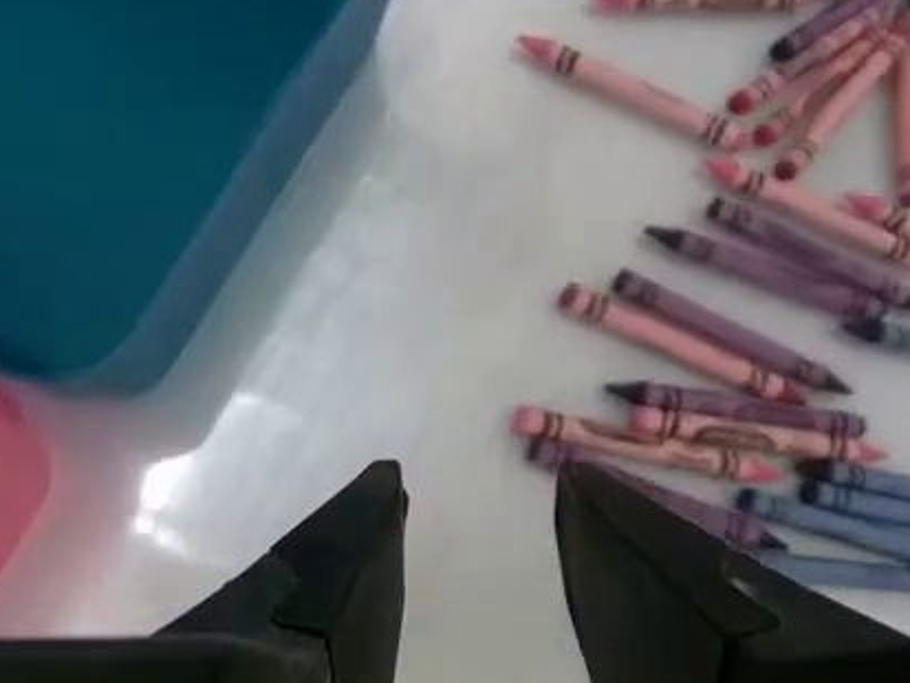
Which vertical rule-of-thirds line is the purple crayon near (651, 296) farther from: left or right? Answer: left
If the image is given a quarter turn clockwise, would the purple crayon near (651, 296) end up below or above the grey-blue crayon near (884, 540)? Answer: above
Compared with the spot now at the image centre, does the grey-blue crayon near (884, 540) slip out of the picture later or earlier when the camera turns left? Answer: earlier
